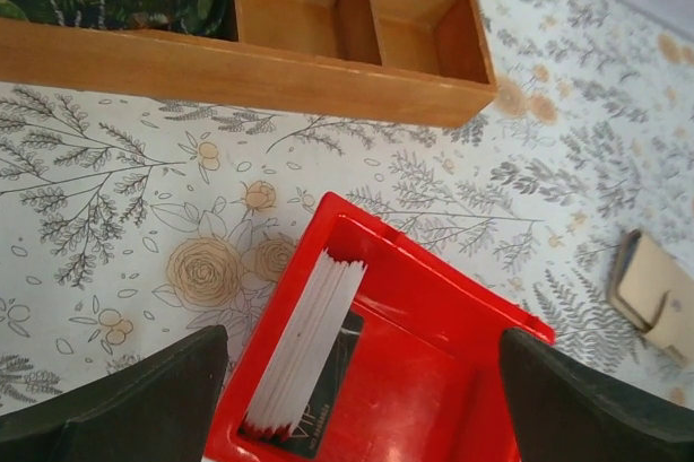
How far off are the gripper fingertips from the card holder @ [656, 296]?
34.4 centimeters

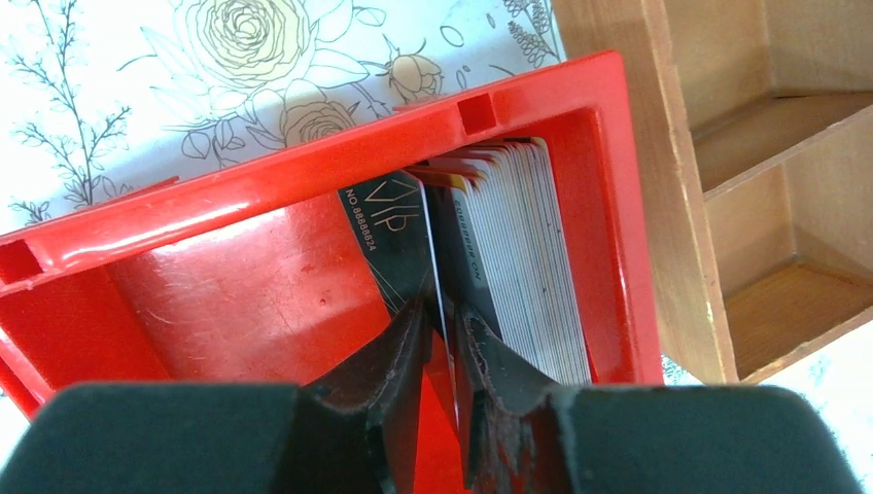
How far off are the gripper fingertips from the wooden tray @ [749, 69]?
16.8 centimeters

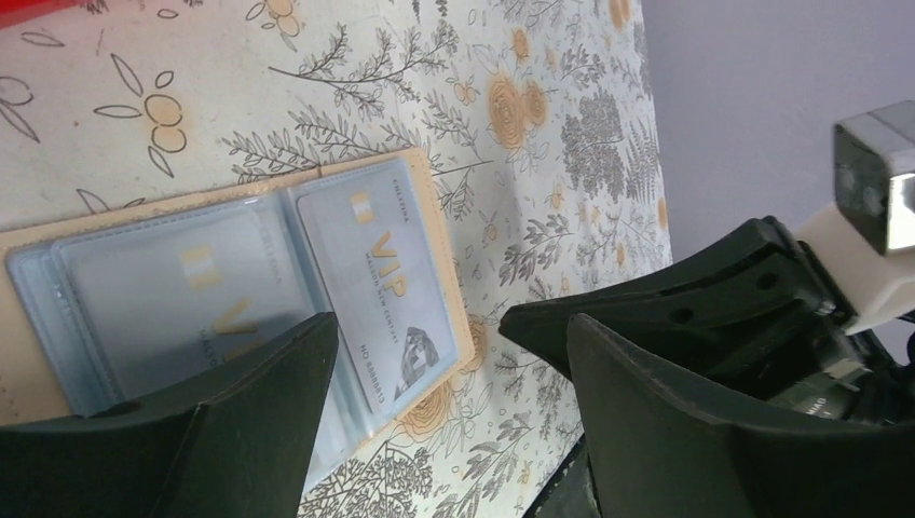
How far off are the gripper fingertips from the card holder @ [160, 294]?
8.3 centimeters

